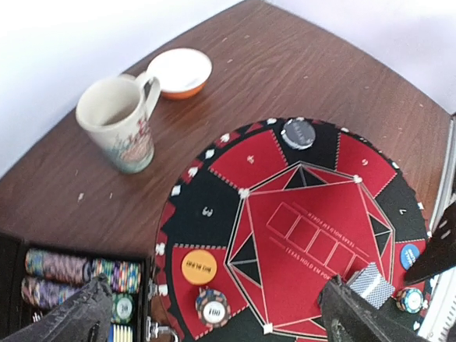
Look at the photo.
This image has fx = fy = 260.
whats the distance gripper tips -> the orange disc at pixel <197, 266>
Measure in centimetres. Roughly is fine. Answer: My estimate: 27 centimetres.
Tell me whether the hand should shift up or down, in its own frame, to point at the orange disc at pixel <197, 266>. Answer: It's down in the gripper's frame.
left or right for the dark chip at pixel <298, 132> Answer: Going by the photo, right.
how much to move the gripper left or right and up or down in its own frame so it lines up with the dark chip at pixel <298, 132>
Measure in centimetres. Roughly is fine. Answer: You'd move 14 centimetres right and 5 centimetres down.
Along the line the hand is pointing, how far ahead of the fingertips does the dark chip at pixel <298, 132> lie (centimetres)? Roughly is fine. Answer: 37 centimetres.
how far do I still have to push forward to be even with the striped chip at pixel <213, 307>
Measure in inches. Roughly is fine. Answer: 5 inches forward.
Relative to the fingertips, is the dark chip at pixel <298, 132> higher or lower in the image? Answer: The dark chip at pixel <298, 132> is higher in the image.
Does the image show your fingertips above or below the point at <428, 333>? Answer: The fingertips appear above the point at <428, 333> in the image.
